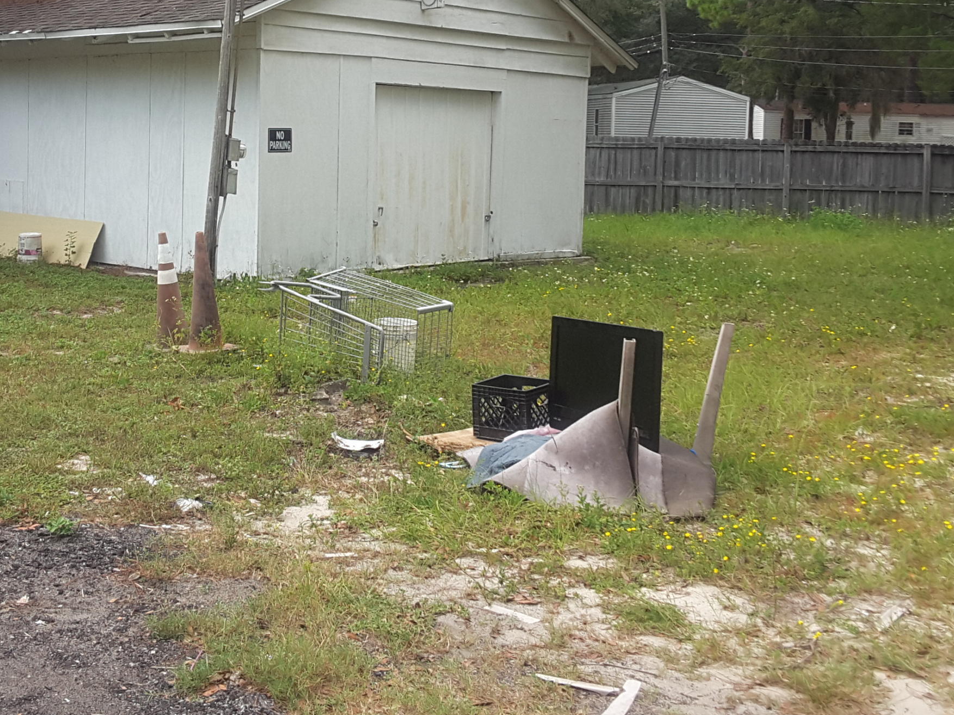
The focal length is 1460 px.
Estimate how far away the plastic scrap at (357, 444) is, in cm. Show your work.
Edge pixels: (330, 440), (383, 447)
Real size ~ 28.0 cm
Apparent size = sqrt((383 - 330)**2 + (447 - 440)**2) = 53 px
Depth = focal length * real size / apparent size = 1460 * 28.0 / 53 = 771.3 cm
